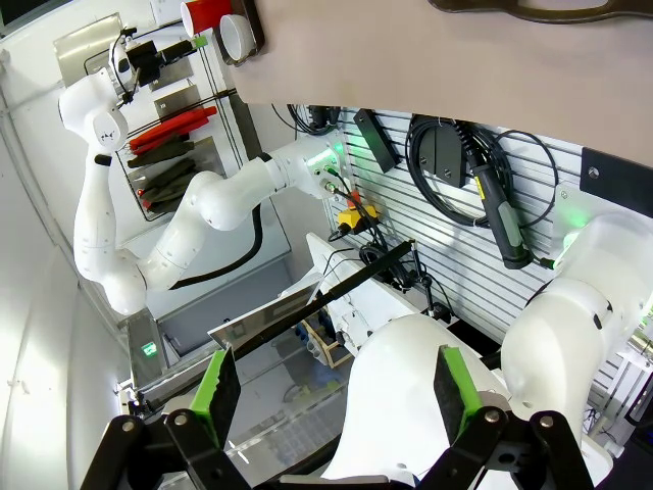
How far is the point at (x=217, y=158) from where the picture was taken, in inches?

Depth: 177.1 inches.

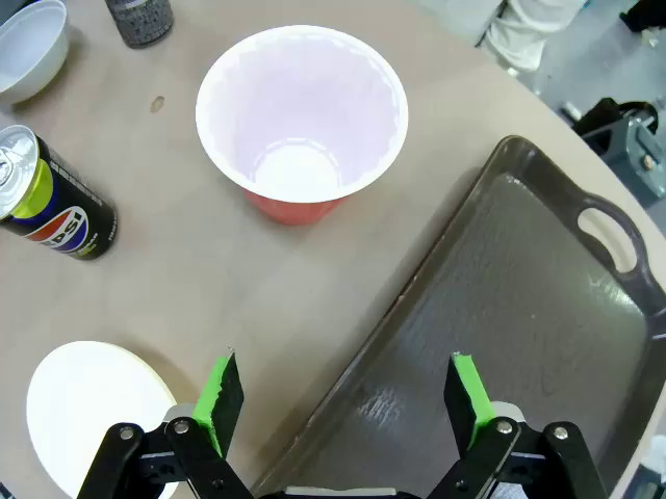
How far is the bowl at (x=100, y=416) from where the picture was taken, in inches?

Depth: 6.9 inches.

